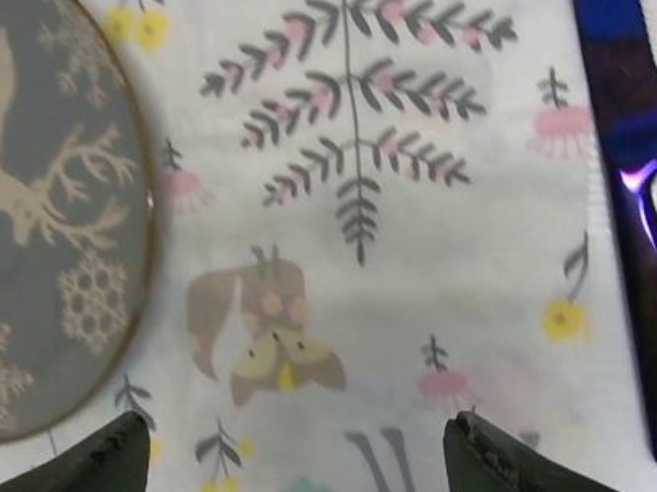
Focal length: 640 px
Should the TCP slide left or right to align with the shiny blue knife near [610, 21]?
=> right
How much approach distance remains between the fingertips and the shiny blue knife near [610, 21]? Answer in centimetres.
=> around 11.7cm
